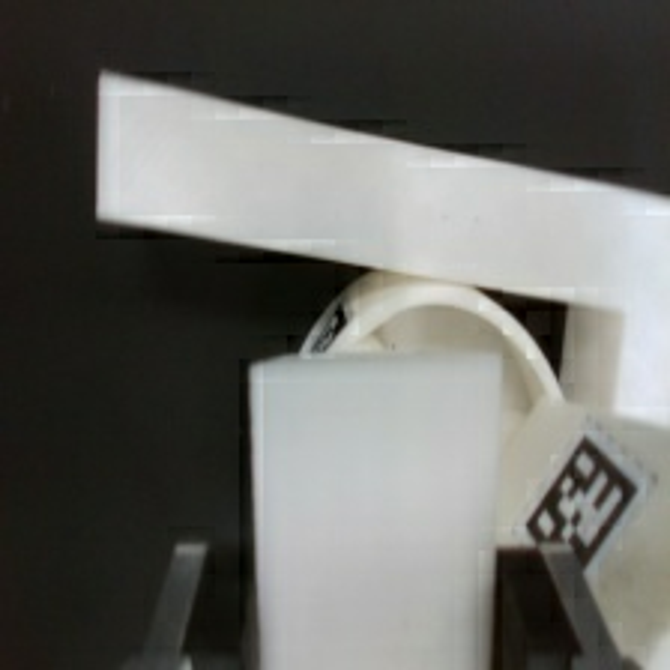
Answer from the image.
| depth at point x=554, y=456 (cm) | 12 |
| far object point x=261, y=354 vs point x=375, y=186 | point x=261, y=354 |
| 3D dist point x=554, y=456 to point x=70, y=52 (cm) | 16 |
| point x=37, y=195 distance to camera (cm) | 15 |
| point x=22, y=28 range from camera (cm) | 15 |
